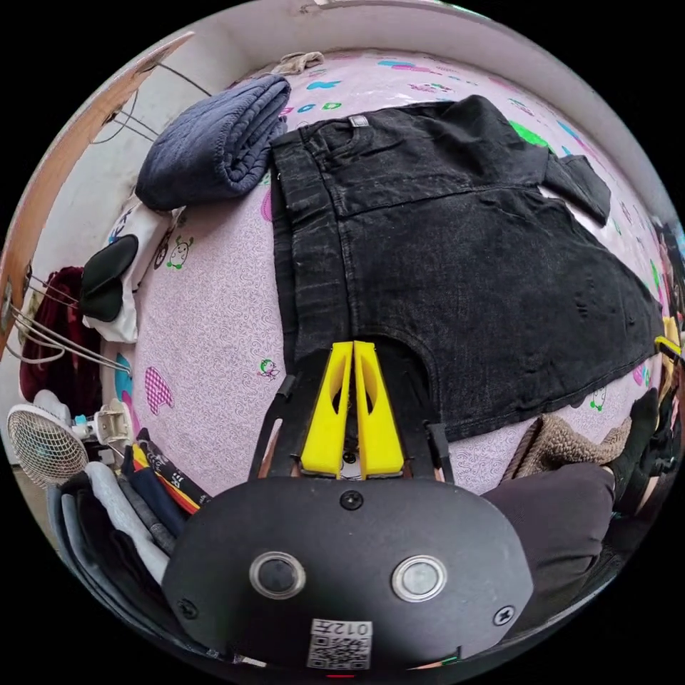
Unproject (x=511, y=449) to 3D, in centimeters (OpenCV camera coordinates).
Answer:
(18.1, 11.1, 15.4)

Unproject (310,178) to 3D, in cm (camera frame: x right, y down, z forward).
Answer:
(-4.2, -20.6, 19.2)

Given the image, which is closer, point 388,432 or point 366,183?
point 388,432

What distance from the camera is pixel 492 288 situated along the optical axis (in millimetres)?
152

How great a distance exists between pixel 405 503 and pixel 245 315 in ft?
0.74

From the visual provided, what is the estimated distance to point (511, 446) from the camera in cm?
15.4

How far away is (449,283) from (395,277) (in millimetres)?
49

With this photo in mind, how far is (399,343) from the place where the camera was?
0.16 metres

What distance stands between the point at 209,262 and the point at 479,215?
1.106ft

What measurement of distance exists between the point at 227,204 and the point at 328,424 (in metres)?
0.34

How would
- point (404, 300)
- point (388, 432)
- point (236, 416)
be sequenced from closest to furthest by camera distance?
point (388, 432), point (404, 300), point (236, 416)

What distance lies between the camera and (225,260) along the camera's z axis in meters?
0.22

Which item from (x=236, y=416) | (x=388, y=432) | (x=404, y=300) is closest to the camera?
(x=388, y=432)

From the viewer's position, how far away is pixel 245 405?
20.6cm

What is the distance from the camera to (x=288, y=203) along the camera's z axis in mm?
188

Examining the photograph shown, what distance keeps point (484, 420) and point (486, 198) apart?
234 mm

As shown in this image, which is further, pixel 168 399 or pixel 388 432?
pixel 168 399

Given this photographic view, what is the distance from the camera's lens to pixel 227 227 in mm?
226

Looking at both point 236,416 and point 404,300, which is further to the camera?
point 236,416

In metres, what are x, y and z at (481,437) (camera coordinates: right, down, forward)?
(0.140, 0.091, 0.162)

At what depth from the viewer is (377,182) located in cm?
18.2

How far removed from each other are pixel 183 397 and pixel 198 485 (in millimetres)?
148

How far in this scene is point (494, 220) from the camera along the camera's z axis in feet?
0.49
